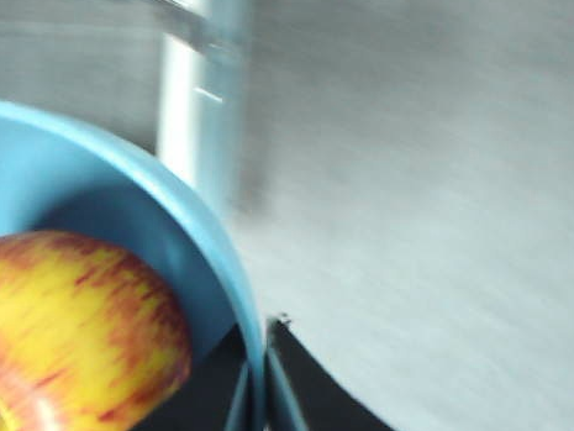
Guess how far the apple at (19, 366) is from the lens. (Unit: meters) 0.110 meters
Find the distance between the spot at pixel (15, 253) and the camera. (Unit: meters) 0.123 meters
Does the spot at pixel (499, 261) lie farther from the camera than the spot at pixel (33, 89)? no
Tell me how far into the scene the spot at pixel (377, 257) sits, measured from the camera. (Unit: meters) 0.290 meters
